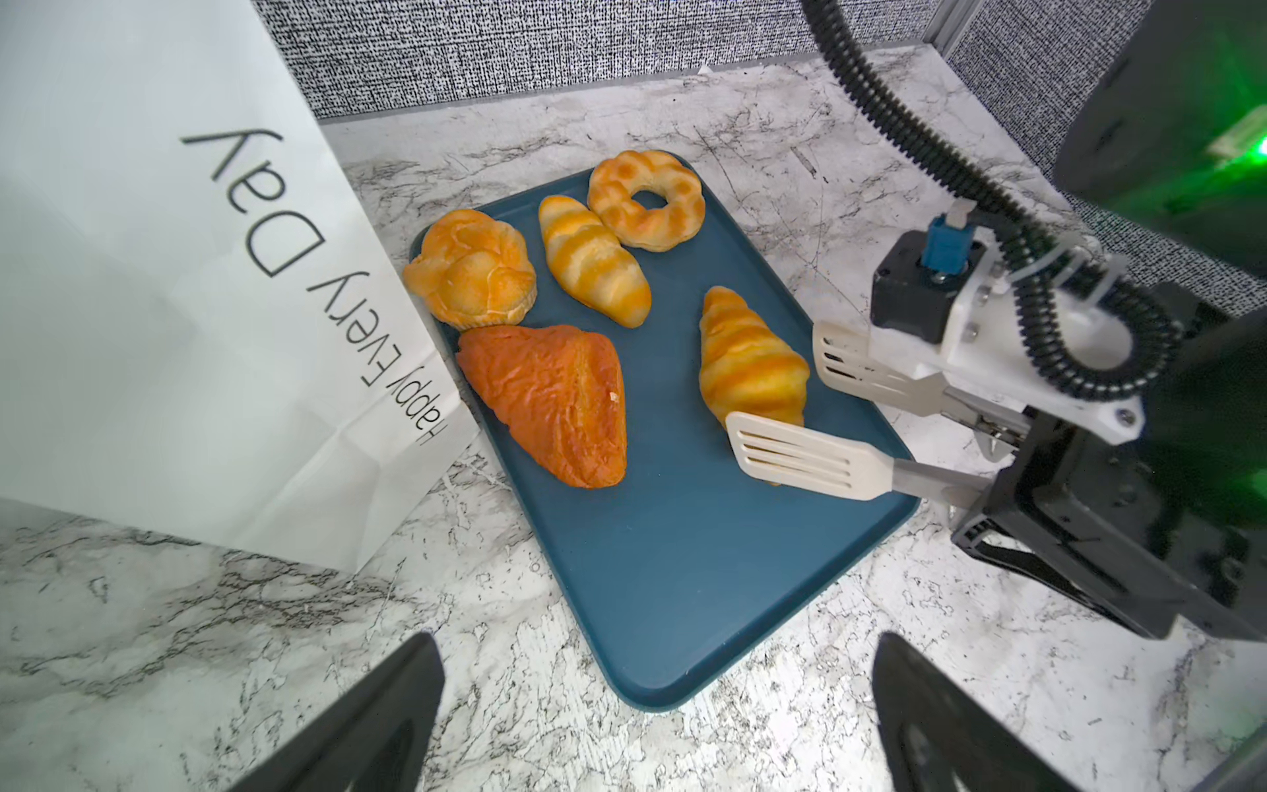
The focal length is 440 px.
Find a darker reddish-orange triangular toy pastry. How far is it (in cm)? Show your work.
Position in the image: (543, 375)
Edges: (542, 329), (542, 465)
Apparent size = 465 - 329 = 136 px
Real size ≈ 8.7 cm
Depth = focal length * real size / apparent size = 440 * 8.7 / 136 = 28.1 cm
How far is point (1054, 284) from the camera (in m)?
0.14
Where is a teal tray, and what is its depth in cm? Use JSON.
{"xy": [693, 554], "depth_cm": 30.1}
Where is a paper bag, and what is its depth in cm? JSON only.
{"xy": [231, 402], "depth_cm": 14.6}
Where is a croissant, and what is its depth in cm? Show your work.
Position in the image: (596, 270)
Edges: (539, 210), (644, 319)
Apparent size = sqrt((644 - 539)^2 + (319 - 210)^2) = 151 px
Real size ≈ 12.5 cm
Depth = focal length * real size / apparent size = 440 * 12.5 / 151 = 36.4 cm
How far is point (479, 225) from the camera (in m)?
0.32
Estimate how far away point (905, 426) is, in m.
0.37
